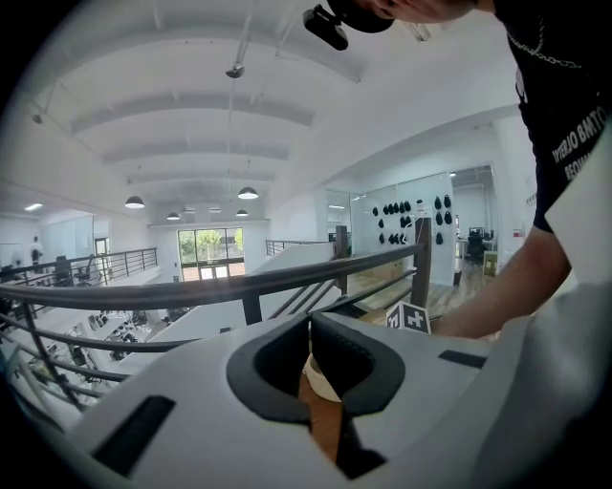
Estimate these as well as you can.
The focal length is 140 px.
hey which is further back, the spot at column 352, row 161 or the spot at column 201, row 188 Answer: the spot at column 201, row 188
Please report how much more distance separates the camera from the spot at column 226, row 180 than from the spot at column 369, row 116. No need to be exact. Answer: approximately 3.0 meters
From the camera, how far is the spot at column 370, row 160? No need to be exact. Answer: approximately 1.8 meters
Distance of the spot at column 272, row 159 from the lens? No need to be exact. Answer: approximately 4.0 meters
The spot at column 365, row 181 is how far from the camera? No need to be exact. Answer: approximately 3.5 meters
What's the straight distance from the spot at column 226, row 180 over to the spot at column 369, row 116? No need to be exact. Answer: approximately 4.8 meters
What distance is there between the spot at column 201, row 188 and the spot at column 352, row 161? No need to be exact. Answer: approximately 5.8 meters
